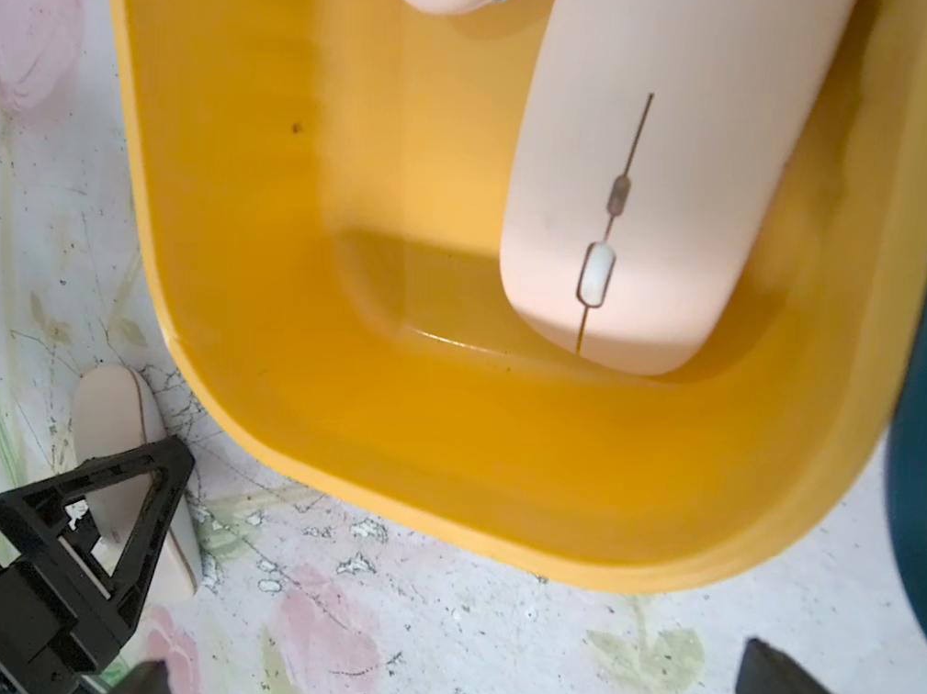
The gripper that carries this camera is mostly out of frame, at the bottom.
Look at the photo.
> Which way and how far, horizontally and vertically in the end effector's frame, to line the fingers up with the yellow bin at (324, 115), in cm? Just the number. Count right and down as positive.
(-4.1, -6.1)
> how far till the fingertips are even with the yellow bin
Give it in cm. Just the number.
13.7
